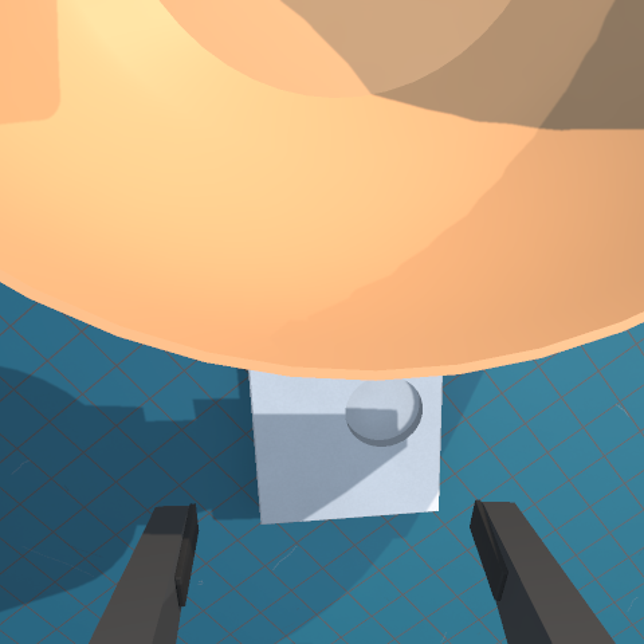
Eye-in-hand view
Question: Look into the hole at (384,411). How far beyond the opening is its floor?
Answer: 4 mm

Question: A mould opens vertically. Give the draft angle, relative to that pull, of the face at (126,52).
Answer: 54°

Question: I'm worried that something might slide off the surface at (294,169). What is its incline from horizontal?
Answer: 44°

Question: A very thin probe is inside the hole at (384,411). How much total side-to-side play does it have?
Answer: 23 mm

